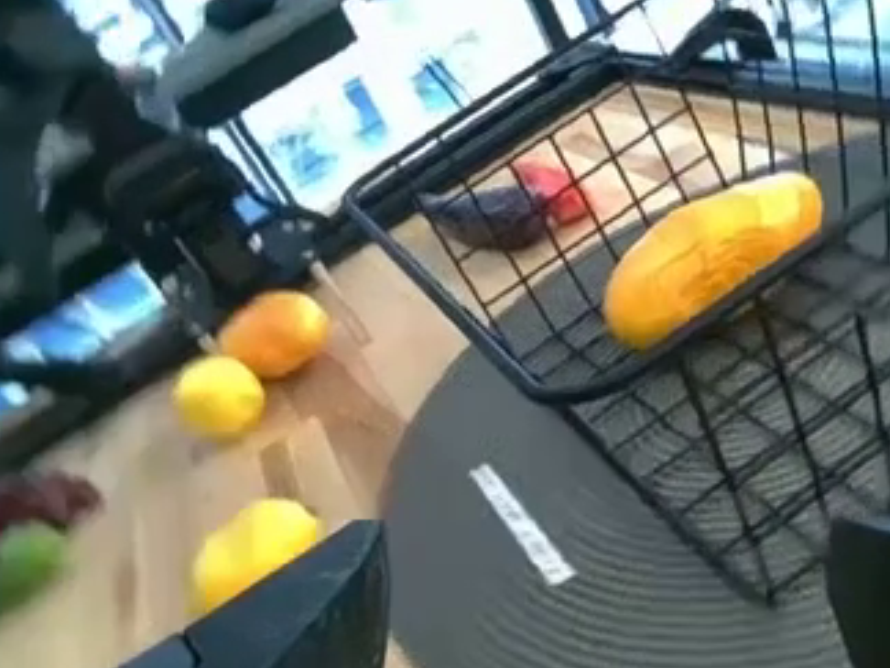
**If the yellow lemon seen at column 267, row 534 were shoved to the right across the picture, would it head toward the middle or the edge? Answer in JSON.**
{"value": "the middle"}

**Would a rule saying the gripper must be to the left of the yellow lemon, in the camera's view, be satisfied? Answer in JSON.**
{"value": "no"}

